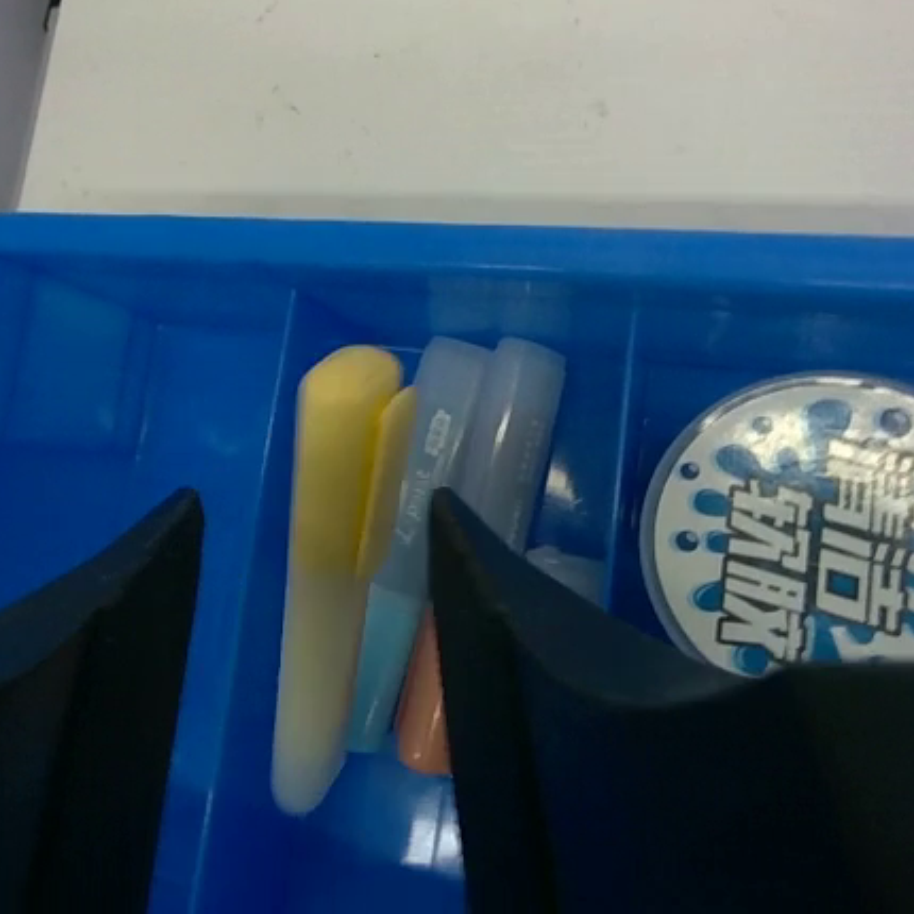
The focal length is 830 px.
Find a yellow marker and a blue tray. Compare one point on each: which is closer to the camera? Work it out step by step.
Yellow marker: pixel (356, 415), depth ≈ 20.0 cm
Blue tray: pixel (124, 360), depth ≈ 27.2 cm
Comparison: 20.0 < 27.2
Answer: yellow marker
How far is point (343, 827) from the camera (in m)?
0.239
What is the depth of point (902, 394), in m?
0.142
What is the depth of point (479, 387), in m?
0.224
